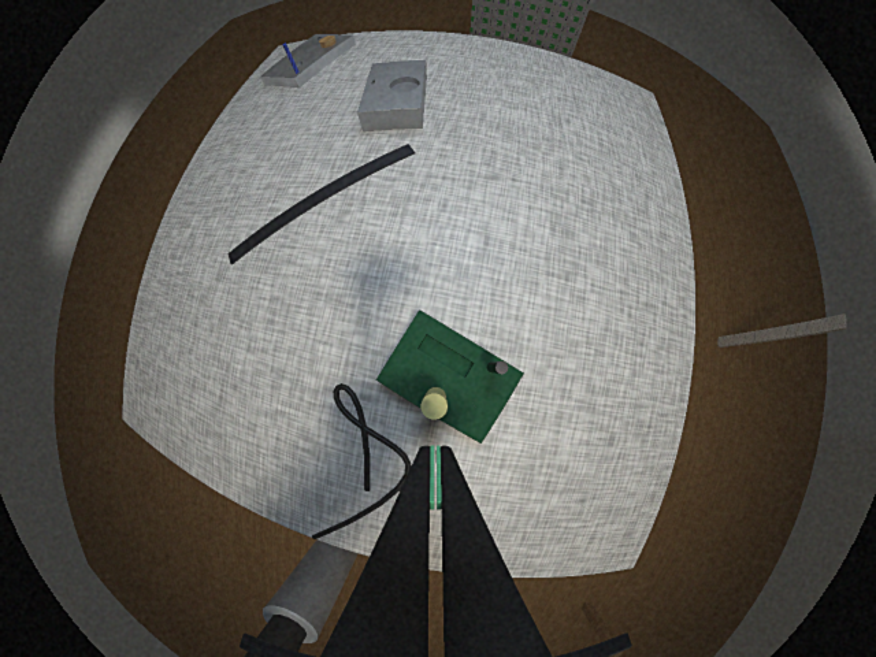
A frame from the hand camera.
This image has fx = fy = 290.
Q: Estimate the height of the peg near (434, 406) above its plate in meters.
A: 0.059
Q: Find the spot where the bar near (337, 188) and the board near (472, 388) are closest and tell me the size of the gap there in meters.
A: 0.181
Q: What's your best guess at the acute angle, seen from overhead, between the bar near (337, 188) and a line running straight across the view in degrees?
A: 30
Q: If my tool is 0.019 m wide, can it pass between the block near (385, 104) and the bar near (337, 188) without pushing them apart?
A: yes
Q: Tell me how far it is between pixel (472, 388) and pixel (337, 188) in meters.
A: 0.274
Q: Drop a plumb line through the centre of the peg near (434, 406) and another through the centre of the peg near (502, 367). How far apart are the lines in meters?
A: 0.059
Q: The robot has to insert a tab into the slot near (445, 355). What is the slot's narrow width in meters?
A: 0.016
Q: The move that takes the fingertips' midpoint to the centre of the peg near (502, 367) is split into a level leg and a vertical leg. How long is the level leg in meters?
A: 0.063
